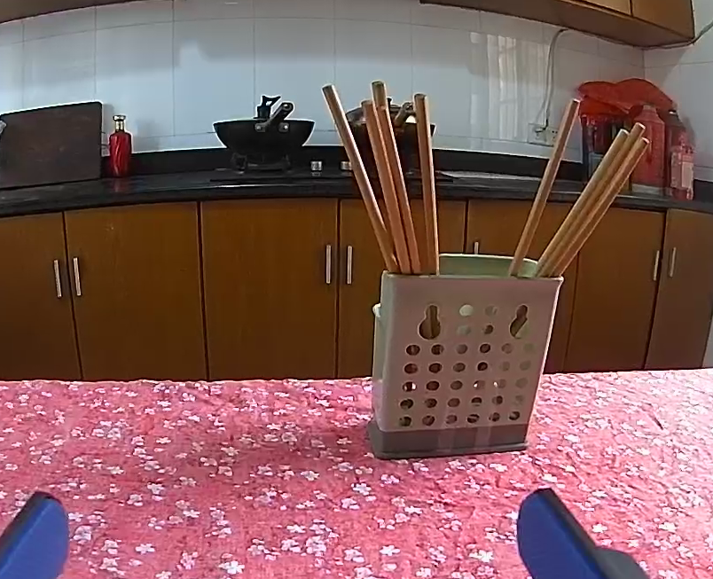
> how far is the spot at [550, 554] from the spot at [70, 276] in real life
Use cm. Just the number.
150.1
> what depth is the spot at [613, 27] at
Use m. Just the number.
1.893
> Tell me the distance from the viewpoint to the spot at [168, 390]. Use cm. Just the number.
48.3
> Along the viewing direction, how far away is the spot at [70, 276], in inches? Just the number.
53.2
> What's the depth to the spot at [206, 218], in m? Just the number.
1.404
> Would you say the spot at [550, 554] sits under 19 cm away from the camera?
yes
